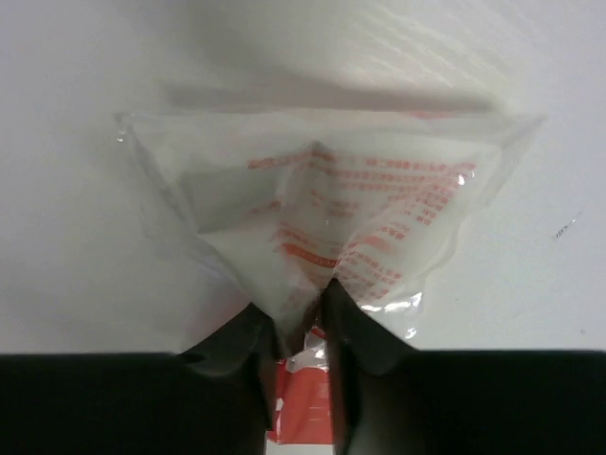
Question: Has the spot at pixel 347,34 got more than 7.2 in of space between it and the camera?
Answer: no

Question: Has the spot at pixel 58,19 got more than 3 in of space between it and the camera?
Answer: yes

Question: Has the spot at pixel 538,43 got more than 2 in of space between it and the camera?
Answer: yes

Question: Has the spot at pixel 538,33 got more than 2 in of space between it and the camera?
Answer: yes

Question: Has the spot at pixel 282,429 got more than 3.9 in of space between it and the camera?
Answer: yes

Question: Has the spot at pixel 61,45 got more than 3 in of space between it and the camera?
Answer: yes

